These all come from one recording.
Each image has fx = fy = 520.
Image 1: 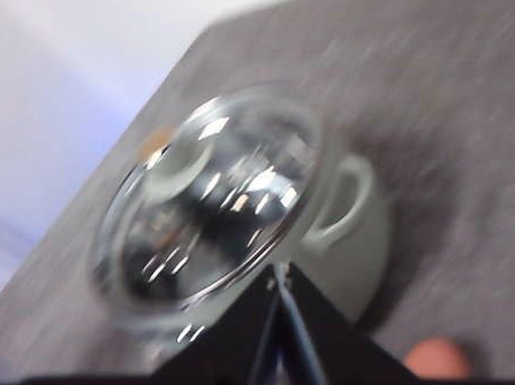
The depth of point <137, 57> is 1351 mm.
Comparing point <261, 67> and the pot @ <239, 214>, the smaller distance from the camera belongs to the pot @ <239, 214>.
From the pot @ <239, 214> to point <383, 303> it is 162 mm.
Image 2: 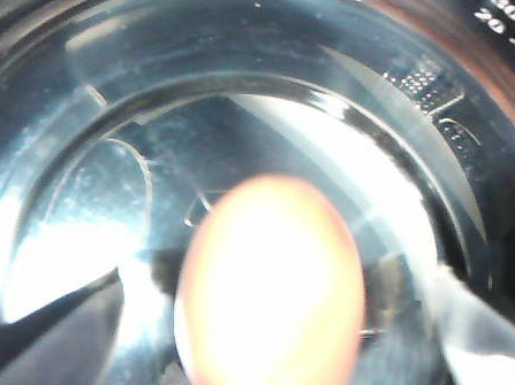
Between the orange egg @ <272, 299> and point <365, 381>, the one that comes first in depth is the orange egg @ <272, 299>.
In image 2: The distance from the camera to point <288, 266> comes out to 107 mm.
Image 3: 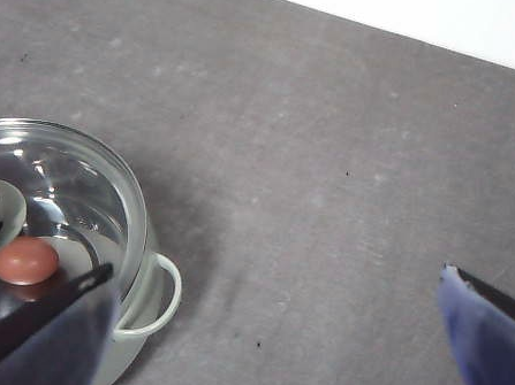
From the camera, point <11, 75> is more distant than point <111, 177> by 225 mm.
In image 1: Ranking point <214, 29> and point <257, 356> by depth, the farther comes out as point <214, 29>.
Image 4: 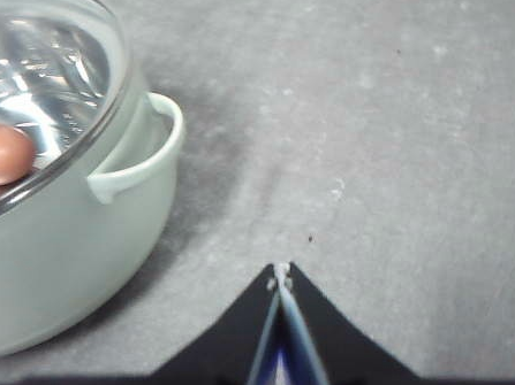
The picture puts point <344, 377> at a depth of 78 mm.
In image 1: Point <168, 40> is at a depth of 1233 mm.
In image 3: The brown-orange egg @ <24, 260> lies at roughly 457 mm from the camera.
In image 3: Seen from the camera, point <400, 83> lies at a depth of 725 mm.
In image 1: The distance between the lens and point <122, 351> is 593 mm.
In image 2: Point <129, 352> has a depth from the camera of 123 mm.
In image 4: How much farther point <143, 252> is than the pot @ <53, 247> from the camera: 65 mm.
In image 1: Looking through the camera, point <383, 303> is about 429 mm away.
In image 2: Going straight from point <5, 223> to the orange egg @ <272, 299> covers 74 mm.
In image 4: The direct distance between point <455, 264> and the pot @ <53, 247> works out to 257 mm.
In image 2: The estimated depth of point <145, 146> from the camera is 141 mm.
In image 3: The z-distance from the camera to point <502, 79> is 743 mm.
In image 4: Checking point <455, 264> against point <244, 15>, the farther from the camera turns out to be point <244, 15>.
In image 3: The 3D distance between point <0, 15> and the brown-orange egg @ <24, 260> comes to 452 mm.
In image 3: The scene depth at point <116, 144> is 639 mm.
